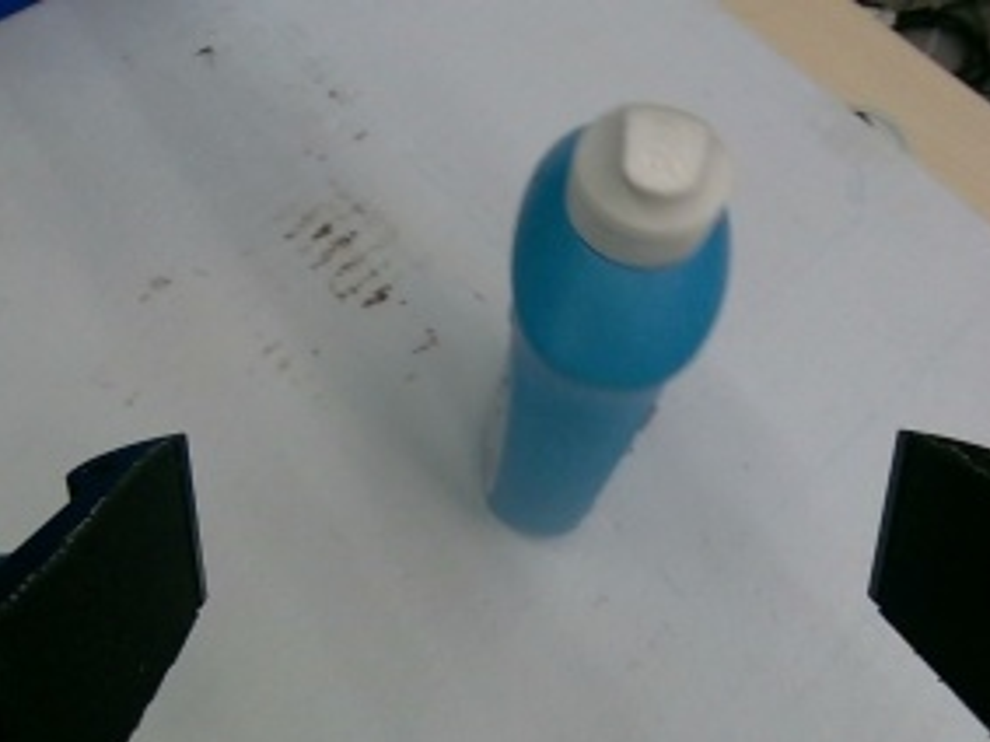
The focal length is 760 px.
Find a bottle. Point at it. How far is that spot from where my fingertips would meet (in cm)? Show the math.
Where the fingertips would meet: at (514, 463), depth ≈ 11.2 cm
Bottle: at (606, 351), depth ≈ 17.1 cm
Ahead = object depth - fingertip depth = 17.1 - 11.2 = 5.9 cm
Right of the fingertips ≈ 2.6 cm
Down from the fingertips ≈ -2.2 cm
Straight-line distance = √(ahead² + right² + down²) = √(5.9² + 2.6² + (-2.2)²) = 6.8 cm
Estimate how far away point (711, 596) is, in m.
0.307
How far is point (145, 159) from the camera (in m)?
0.380
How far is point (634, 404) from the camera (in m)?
0.189
